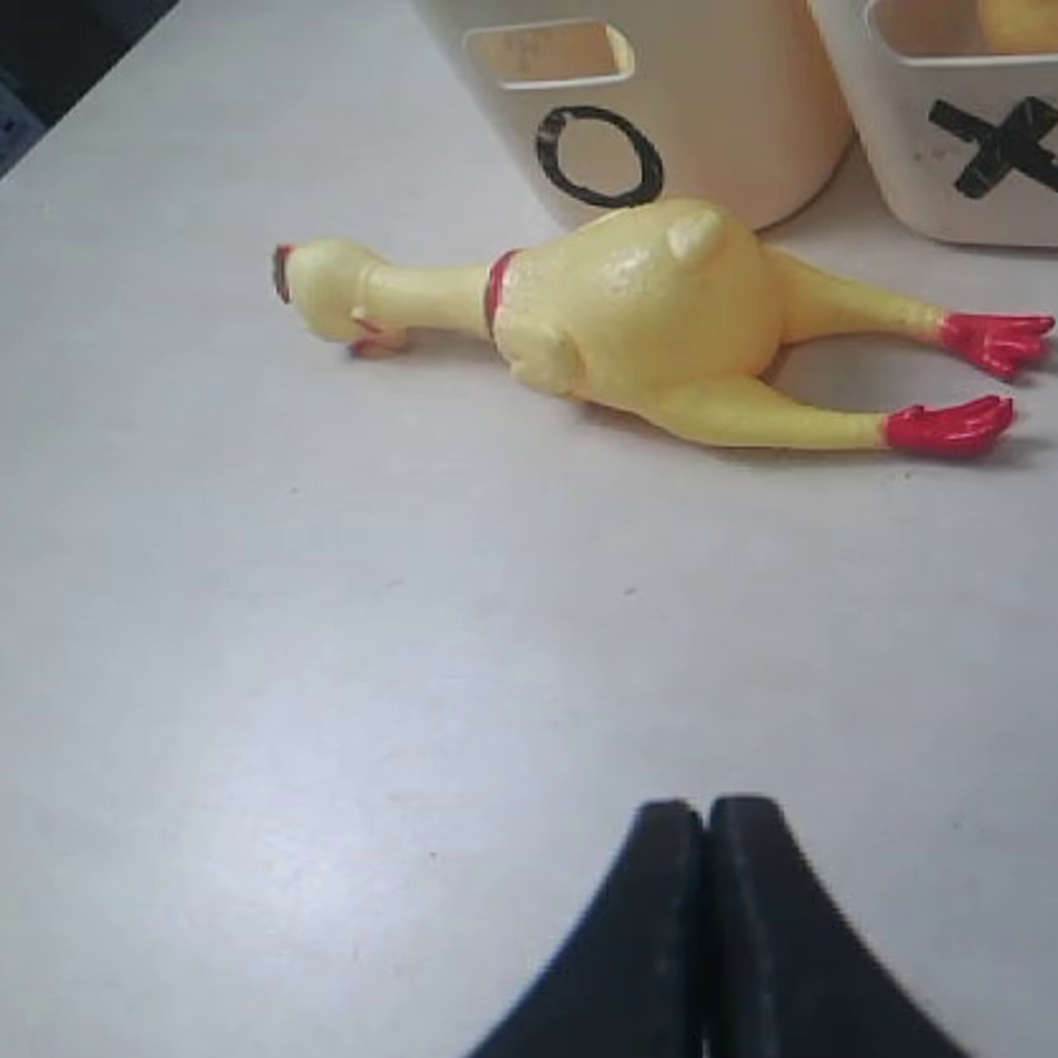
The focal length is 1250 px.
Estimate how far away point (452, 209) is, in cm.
67.1
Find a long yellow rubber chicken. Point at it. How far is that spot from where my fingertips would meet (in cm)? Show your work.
Where the fingertips would meet: at (700, 888), depth ~ 12.0 cm
Long yellow rubber chicken: at (648, 315), depth ~ 46.0 cm
Forward = object depth - fingertip depth = 46.0 - 12.0 = 34.0 cm
Right of the fingertips ~ -2.1 cm
Down from the fingertips ~ -12.0 cm
Straight-line distance = sqrt(forward**2 + right**2 + down**2) = sqrt(34.0**2 + (-2.1)**2 + (-12.0)**2) = 36.1 cm
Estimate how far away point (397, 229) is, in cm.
68.1
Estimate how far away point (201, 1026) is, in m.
0.419
